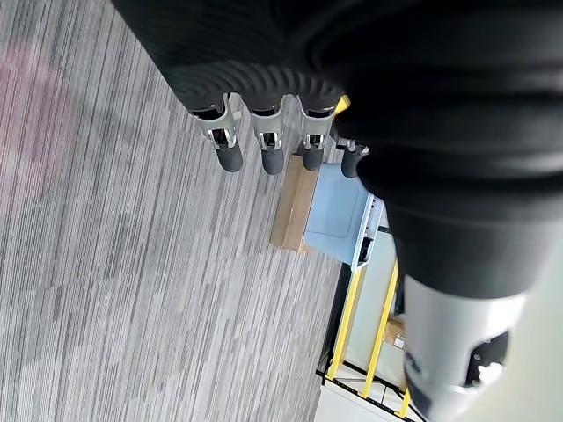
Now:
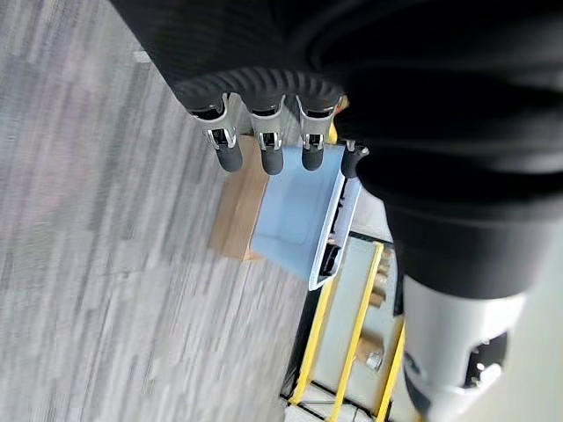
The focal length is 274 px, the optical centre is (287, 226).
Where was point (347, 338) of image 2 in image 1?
[377, 320]
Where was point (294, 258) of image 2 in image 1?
[338, 249]
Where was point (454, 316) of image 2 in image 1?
on the gripper
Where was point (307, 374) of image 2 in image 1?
[340, 354]
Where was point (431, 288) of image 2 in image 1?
on the gripper
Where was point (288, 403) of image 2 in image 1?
[324, 379]
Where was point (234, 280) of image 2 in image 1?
[286, 268]
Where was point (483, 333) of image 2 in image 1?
on the gripper
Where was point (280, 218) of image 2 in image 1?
[325, 218]
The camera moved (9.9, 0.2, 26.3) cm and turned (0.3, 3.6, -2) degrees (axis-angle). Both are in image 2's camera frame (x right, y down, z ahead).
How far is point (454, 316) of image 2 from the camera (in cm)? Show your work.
In image 1: it moves with the camera, so can't triangulate
Depth ~ 6.4 cm
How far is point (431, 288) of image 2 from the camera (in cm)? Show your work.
In image 1: it moves with the camera, so can't triangulate
Depth ~ 6.5 cm
